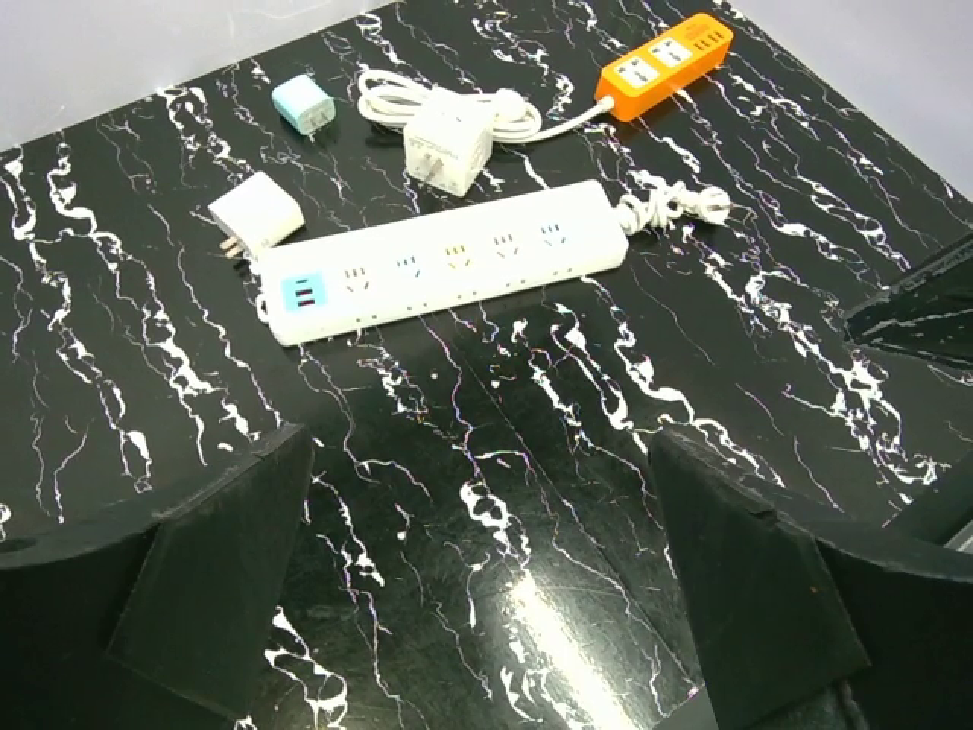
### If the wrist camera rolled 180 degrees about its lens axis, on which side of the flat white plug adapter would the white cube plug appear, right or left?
Left

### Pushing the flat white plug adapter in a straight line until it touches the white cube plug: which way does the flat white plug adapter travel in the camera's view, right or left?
Right

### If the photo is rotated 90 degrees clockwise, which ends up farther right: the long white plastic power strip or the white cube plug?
The white cube plug

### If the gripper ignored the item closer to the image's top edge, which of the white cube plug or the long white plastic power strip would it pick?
The long white plastic power strip

